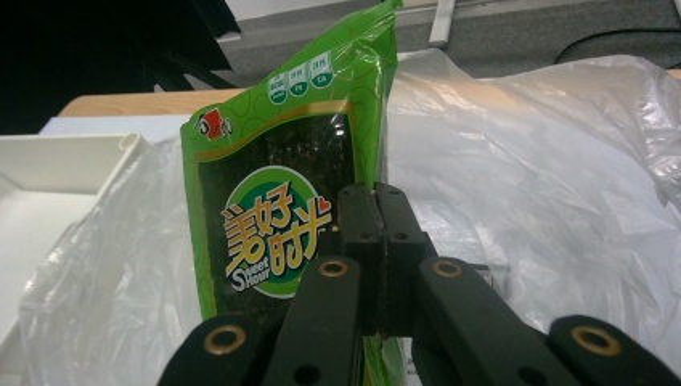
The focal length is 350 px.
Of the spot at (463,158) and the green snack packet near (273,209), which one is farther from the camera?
the spot at (463,158)

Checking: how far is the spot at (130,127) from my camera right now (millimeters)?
Close to 460 mm.

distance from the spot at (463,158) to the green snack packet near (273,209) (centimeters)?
Roughly 14.2 cm in a straight line.

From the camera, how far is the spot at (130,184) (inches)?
8.1 in, roughly.

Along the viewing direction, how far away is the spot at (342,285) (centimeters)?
Close to 6.7 cm.

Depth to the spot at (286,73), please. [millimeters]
126 mm or so.

